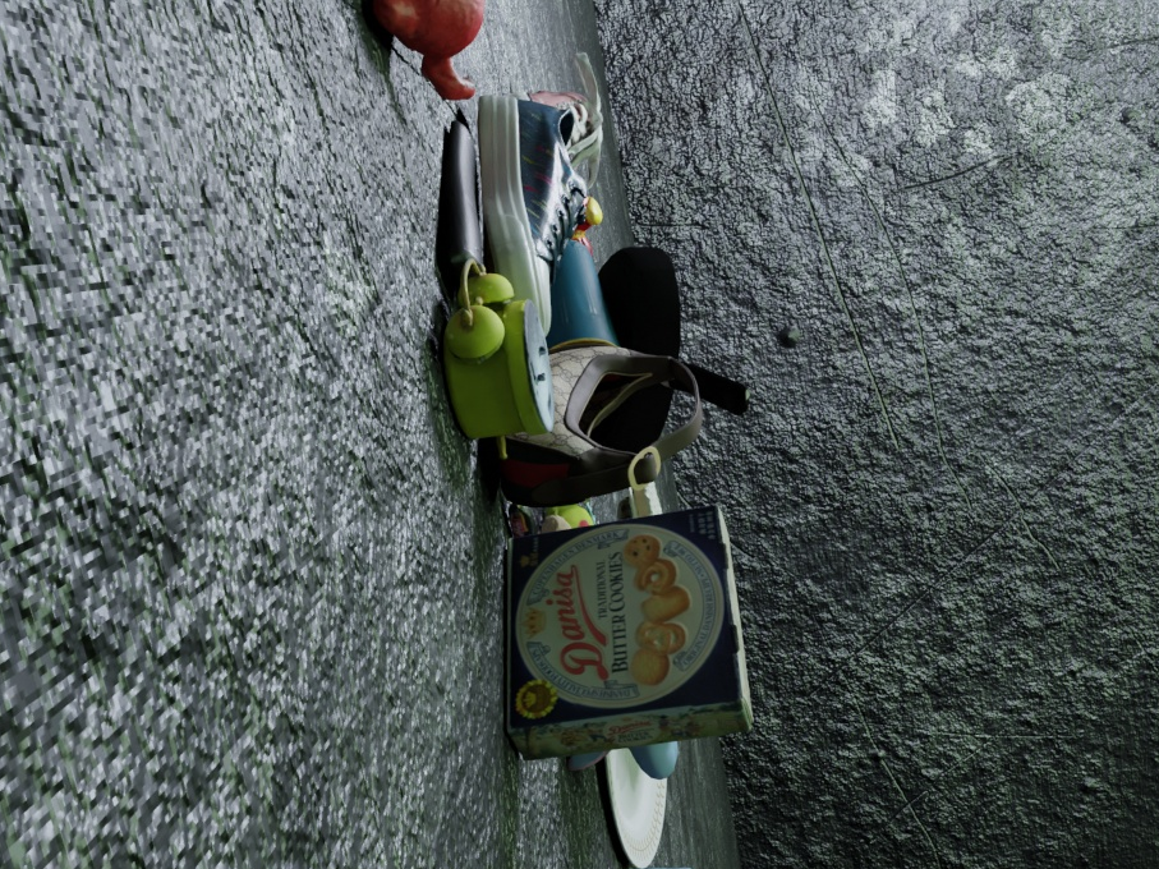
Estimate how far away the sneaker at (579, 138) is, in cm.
108.4
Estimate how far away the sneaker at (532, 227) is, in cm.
83.0
